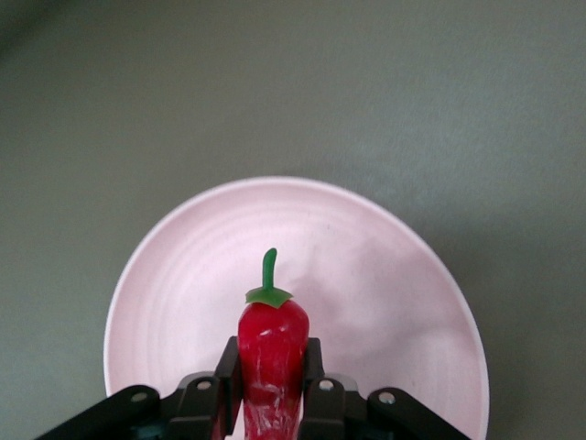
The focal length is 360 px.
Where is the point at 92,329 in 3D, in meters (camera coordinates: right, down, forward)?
(-0.135, 0.070, 0.233)

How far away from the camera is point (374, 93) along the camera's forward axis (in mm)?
188

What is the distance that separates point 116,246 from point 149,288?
5.1cm

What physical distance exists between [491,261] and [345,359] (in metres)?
0.090

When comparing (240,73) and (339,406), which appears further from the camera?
(240,73)

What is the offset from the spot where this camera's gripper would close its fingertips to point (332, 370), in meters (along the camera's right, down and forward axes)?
(0.030, 0.017, 0.027)

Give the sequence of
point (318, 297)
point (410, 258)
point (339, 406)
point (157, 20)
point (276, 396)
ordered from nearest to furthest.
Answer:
point (339, 406) → point (276, 396) → point (410, 258) → point (318, 297) → point (157, 20)

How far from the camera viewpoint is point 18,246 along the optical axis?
0.809ft

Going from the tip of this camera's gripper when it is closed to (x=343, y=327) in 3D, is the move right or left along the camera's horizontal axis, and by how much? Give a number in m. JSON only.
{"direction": "right", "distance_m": 0.036}

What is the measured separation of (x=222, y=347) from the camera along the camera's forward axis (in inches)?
8.00

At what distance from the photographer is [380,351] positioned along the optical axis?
0.184m

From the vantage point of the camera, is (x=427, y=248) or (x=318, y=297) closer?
(x=427, y=248)

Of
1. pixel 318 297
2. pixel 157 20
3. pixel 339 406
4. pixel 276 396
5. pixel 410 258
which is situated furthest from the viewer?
pixel 157 20

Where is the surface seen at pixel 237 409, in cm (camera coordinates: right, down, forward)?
(-2.3, 7.3, 13.9)

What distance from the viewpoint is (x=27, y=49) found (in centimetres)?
24.1

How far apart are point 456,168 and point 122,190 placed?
0.650 ft

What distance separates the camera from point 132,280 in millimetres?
191

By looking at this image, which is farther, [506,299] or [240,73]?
[240,73]

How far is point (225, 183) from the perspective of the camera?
0.209 meters

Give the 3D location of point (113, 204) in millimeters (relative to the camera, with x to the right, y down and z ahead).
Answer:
(-118, -12, 228)

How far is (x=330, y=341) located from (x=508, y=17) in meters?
0.186

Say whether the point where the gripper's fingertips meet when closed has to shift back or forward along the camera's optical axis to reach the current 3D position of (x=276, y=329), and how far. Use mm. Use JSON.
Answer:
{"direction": "back", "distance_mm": 25}

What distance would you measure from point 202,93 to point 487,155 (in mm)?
161

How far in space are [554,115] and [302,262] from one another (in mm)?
143

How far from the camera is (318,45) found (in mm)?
195

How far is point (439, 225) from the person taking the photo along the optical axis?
0.598 feet

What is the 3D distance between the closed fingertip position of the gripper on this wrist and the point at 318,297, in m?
0.042
